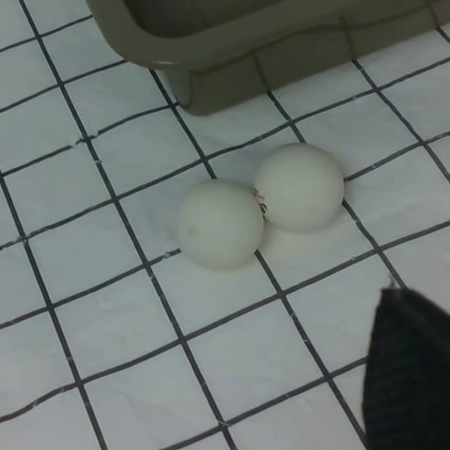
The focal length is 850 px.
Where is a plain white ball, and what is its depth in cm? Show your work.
Pixel: (298, 177)
Opposite edges: (255, 188), (343, 188)
Apparent span = 343 - 255 = 88 px
Actual span ~ 3.8 cm
Depth = focal length * actual span / apparent span = 850 * 3.8 / 88 = 36.7 cm
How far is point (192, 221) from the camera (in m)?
0.36
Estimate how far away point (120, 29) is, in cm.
35.3
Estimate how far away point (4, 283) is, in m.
0.39
